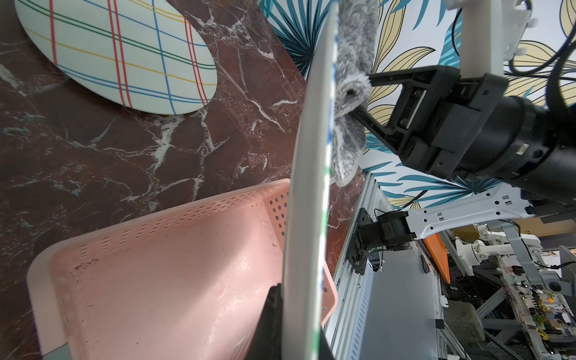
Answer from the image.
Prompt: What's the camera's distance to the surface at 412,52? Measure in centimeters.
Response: 58 cm

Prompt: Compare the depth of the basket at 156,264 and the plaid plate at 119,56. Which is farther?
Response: the plaid plate

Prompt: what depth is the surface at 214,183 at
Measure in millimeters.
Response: 346 mm

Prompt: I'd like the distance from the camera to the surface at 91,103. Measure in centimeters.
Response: 27 cm

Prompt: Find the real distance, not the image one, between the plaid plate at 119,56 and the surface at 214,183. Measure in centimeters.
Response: 23 cm

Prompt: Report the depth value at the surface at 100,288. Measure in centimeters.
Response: 21 cm

